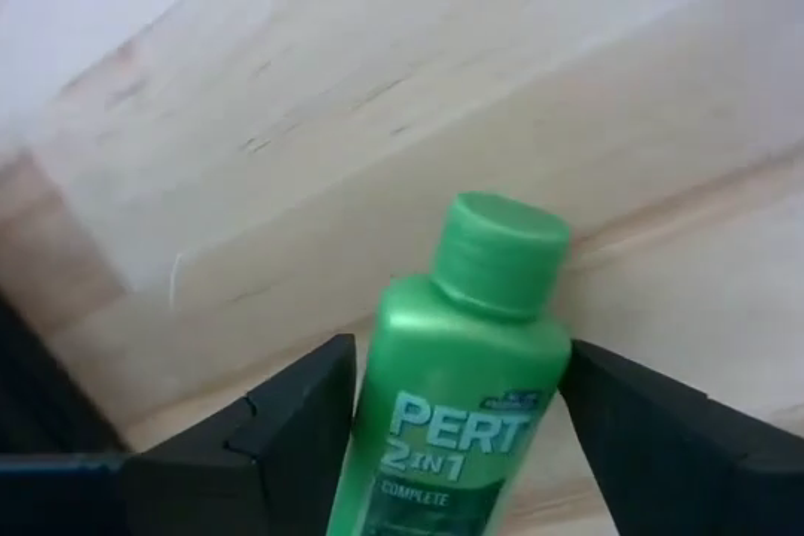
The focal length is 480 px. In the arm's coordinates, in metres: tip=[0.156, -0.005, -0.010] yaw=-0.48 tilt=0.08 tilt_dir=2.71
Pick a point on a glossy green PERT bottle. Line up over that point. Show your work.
Glossy green PERT bottle: pixel (459, 387)
Going straight down, the gripper lands at: (462, 357)
Offset right in the picture ≈ 0.000 m
Offset up in the picture ≈ 0.009 m, ignoring height (the point only appears below the landing spot because of the viewpoint)
Picture right, in the arm's axes = (cos(yaw), sin(yaw)) = (cos(-0.48), sin(-0.48)) = (0.887, -0.462)
Picture up, in the arm's axes = (-sin(yaw), cos(yaw)) = (0.462, 0.887)
Move = offset right × picture right + offset up × picture up = 0.000 × (0.887, -0.462) + 0.009 × (0.462, 0.887) = (0.004, 0.008) m
Goal = tip + move = (0.156, -0.005) + (0.004, 0.008) = (0.160, 0.003) m
Length of the move = √(0.004² + 0.008²) = 0.009 m
Lined up already (within 0.02 m)? 0.009 < 0.02, so yes
